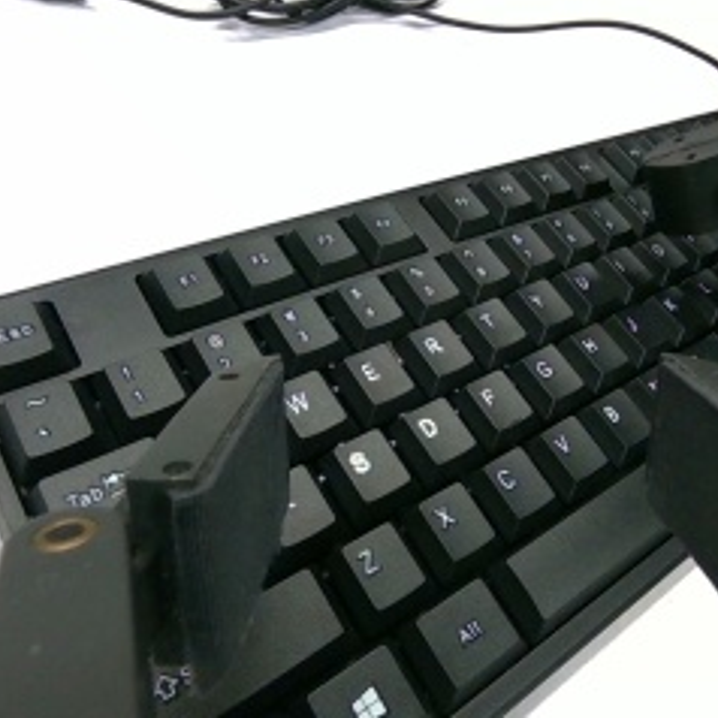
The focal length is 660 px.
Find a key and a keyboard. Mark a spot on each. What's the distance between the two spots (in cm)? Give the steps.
Key: at (460, 641), depth ≈ 12.6 cm
Keyboard: at (469, 303), depth ≈ 18.1 cm
Offset across the image ≈ 7.0 cm
Depth offset = 18.1 - 12.6 = 5.5 cm
Straight-line distance = √(offset across the image² + depth offset²) = √(7.0² + 5.5²) = 8.9 cm
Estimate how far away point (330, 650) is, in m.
0.12
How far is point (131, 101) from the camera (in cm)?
21.9
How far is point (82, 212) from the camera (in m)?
0.19
